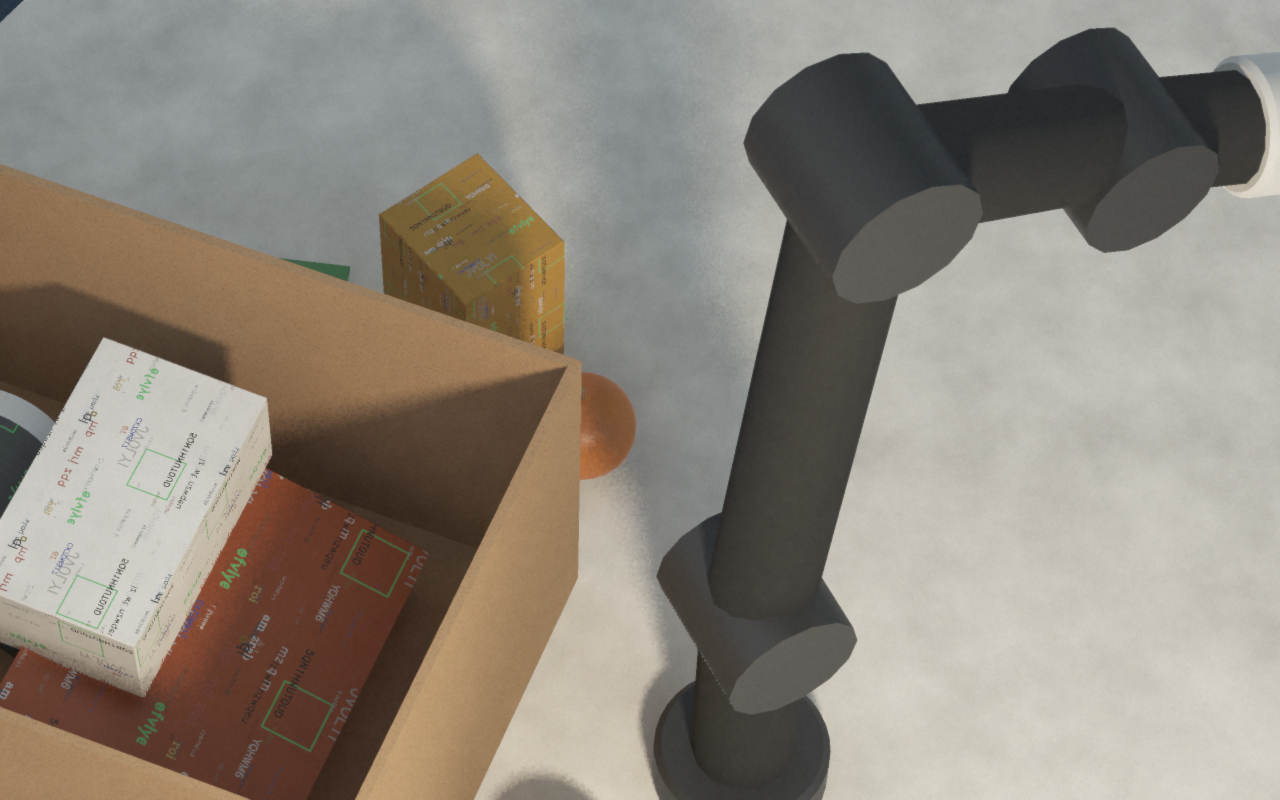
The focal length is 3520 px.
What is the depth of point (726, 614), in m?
1.75
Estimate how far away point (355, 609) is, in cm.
191.9
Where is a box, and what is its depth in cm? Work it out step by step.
Position in the image: (477, 255)
Opposite edges: (387, 209), (564, 269)
Span in pixels = √((564 - 387)² + (269 - 209)²) = 187 px
True span ≈ 10.5 cm
Depth = focal length × true span / span in pixels = 3520 × 10.5 / 187 = 197.6 cm
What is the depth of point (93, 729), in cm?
184.4
